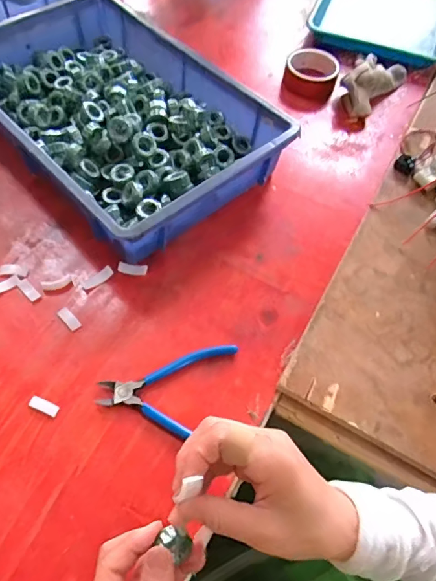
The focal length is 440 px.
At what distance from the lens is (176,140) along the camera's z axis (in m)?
0.595

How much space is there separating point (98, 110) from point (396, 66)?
50.8cm

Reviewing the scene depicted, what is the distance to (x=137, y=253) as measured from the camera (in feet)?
1.686

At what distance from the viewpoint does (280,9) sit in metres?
0.871

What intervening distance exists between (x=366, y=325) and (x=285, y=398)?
12.8 centimetres

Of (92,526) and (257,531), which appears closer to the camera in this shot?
(257,531)

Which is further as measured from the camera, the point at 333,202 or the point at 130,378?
the point at 333,202

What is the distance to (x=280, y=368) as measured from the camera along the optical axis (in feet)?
1.570

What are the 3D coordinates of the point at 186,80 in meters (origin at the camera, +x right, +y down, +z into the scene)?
(-0.048, -0.317, 0.670)

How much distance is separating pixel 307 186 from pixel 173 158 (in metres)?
0.197

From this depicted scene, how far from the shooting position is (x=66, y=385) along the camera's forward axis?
0.443 meters

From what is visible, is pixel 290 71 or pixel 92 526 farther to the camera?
pixel 290 71

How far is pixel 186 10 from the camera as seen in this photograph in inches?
35.04

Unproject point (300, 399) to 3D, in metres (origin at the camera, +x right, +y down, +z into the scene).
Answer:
(0.085, 0.113, 0.453)

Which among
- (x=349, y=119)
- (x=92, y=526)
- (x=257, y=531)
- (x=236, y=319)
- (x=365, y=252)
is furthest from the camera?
(x=349, y=119)

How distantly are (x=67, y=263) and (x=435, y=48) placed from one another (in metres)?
0.770

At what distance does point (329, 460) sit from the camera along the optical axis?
0.529 metres

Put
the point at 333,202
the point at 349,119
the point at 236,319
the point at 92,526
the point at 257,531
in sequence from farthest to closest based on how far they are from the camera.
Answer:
the point at 349,119
the point at 333,202
the point at 236,319
the point at 92,526
the point at 257,531

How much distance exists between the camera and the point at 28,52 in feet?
2.267

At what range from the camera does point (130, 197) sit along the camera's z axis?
0.525 metres

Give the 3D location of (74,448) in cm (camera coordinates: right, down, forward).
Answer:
(-13.8, 15.2, 41.3)

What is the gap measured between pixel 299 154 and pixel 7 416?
20.54 inches

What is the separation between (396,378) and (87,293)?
1.167 ft
